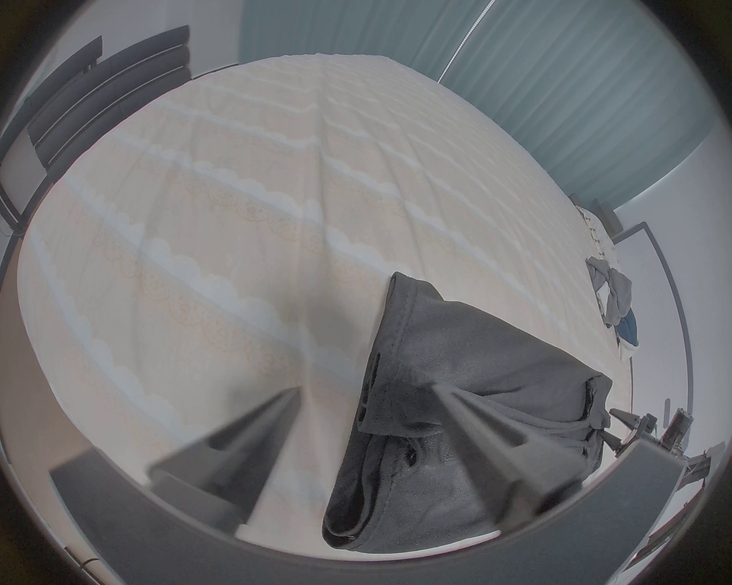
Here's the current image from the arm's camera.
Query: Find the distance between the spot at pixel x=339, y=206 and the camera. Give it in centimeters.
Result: It's roughly 15.1cm from the lens.
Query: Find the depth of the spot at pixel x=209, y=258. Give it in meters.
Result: Looks like 0.104m.
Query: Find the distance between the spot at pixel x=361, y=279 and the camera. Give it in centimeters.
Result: It's about 13.6cm away.
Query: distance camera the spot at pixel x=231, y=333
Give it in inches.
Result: 3.8in, roughly.
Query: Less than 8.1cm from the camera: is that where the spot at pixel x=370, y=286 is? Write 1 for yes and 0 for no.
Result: 0
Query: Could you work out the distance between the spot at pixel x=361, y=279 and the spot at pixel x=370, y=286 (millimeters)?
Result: Roughly 7mm.
